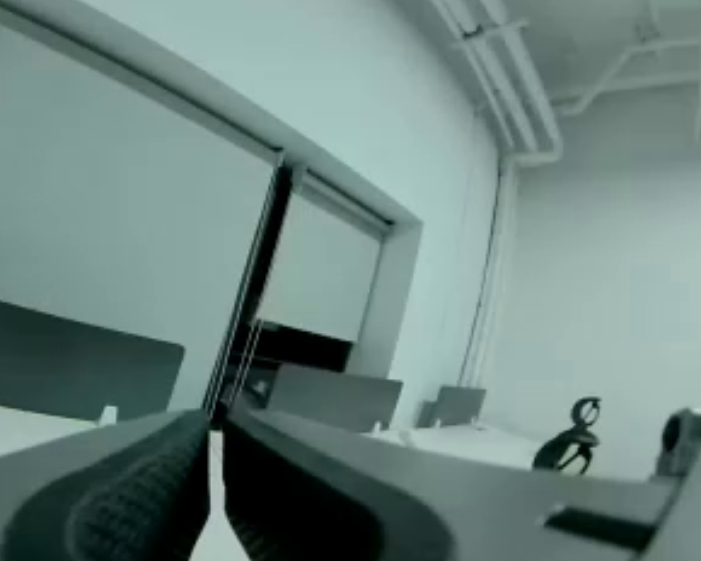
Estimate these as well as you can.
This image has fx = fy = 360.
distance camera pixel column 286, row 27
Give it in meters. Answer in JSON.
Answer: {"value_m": 1.085}
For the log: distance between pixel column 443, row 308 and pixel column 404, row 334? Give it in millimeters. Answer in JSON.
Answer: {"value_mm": 435}
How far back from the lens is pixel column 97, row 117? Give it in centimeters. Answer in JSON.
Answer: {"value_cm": 75.7}
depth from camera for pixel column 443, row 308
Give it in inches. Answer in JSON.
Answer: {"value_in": 85.5}
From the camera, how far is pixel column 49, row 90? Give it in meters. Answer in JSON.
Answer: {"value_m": 0.636}
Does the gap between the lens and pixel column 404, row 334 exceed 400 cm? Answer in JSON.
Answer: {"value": false}
